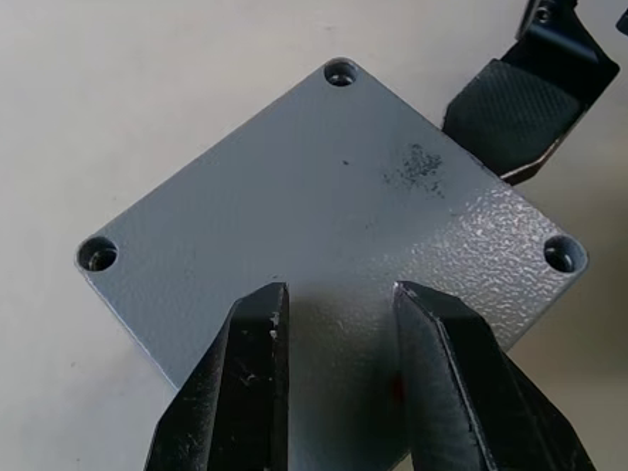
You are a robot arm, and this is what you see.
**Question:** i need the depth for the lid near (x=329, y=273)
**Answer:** 11.2cm.

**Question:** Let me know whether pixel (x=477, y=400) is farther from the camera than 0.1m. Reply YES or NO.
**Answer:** NO.

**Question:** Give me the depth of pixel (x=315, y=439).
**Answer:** 9.4cm.

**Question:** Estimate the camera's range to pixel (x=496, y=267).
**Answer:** 11.4cm.

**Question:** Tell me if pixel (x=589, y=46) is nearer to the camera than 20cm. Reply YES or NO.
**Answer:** YES.

